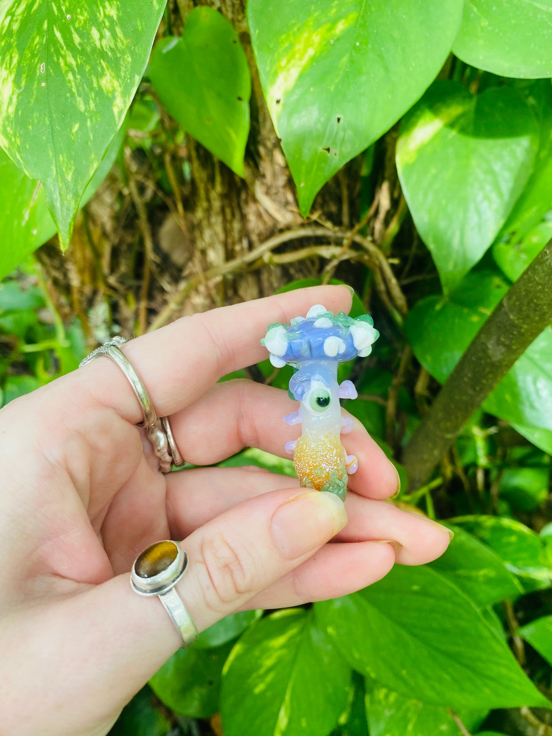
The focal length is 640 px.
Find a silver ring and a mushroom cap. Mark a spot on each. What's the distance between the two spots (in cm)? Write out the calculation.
Silver ring: at (163, 583), depth ≈ 12.0 cm
Mushroom cap: at (319, 338), depth ≈ 13.7 cm
Gap across the image ≈ 5.6 cm
Depth gap = 13.7 - 12.0 = 1.7 cm
Total distance = sqrt(gap across the image^2 + depth gap^2) = sqrt(5.6^2 + 1.7^2) = 5.9 cm
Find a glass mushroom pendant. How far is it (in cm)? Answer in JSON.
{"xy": [321, 389], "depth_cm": 14.0}
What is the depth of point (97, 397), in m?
0.15
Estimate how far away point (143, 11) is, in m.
0.12
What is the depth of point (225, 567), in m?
0.12
